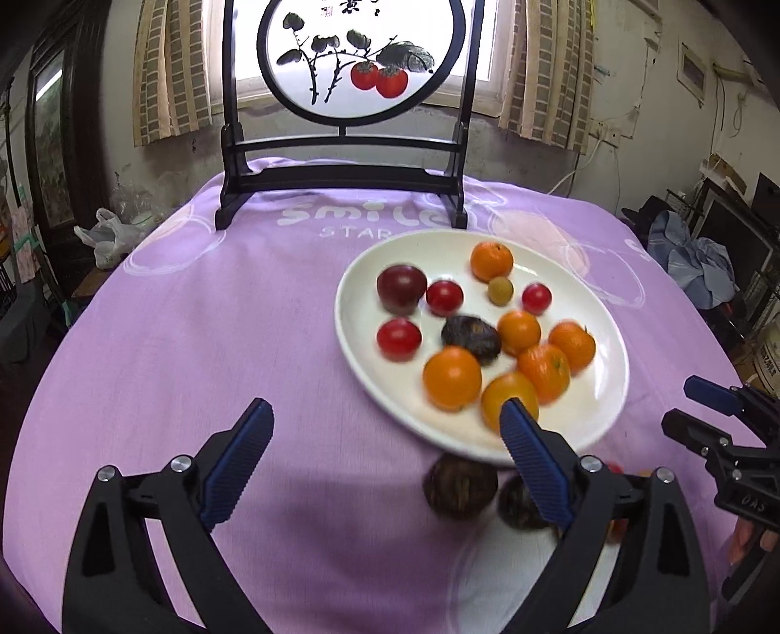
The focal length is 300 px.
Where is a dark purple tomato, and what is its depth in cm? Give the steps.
Location: (402, 285)
Opposite edges: (386, 309), (413, 266)
Size in pixels = √((413 - 386)² + (309 - 266)²) = 51 px
Actual size ≈ 4.1 cm
Distance = focal length · actual size / size in pixels = 300 · 4.1 / 51 = 24.1 cm
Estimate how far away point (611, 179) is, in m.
0.891
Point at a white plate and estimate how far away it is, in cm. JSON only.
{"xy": [589, 408], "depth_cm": 18.4}
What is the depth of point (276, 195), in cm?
43.6
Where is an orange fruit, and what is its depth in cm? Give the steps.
Location: (451, 373)
Opposite edges: (426, 393), (478, 363)
Size in pixels = √((478 - 426)² + (393 - 363)²) = 60 px
Actual size ≈ 3.7 cm
Distance = focal length · actual size / size in pixels = 300 · 3.7 / 60 = 18.5 cm
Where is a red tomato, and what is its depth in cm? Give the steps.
Location: (442, 296)
Opposite edges: (428, 304), (462, 290)
Size in pixels = √((462 - 428)² + (304 - 290)²) = 37 px
Actual size ≈ 3.1 cm
Distance = focal length · actual size / size in pixels = 300 · 3.1 / 37 = 25.1 cm
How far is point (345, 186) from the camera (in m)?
0.410
